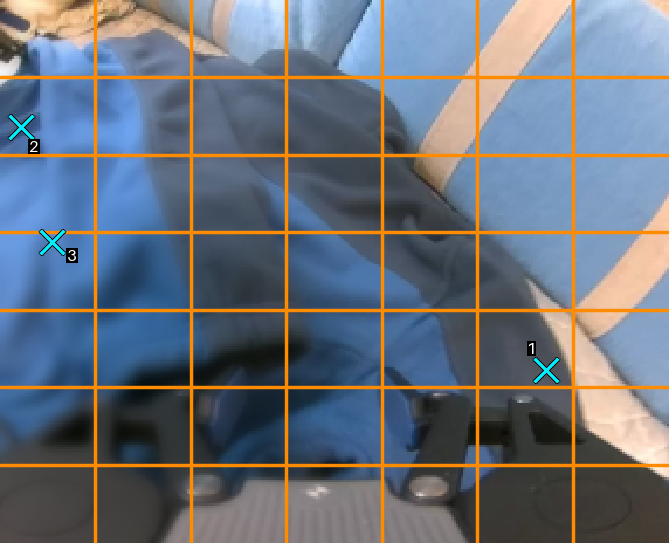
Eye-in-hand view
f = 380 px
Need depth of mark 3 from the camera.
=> 18.1 centimetres, roughly.
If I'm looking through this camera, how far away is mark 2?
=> Its depth is about 24.6 centimetres.
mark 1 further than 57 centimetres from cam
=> No
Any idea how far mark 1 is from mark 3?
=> approx 32.8 centimetres
